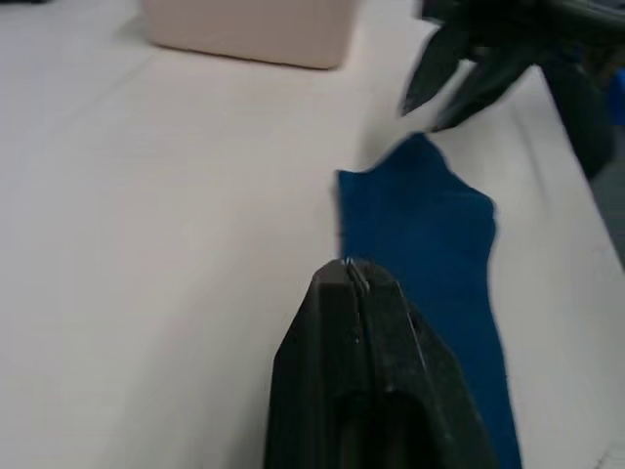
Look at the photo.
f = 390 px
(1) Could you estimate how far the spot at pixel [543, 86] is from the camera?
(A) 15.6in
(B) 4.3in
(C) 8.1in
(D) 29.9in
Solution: (A) 15.6in
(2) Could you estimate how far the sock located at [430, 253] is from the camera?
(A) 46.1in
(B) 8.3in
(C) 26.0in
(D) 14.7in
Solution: (B) 8.3in
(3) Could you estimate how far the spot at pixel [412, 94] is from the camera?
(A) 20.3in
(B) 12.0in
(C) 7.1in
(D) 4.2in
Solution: (C) 7.1in
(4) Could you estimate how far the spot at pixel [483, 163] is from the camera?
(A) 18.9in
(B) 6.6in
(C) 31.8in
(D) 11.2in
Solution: (D) 11.2in
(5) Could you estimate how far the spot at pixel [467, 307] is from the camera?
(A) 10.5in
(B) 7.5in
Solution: (B) 7.5in
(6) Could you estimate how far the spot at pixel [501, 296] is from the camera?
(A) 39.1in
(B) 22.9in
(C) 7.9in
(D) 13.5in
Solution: (C) 7.9in
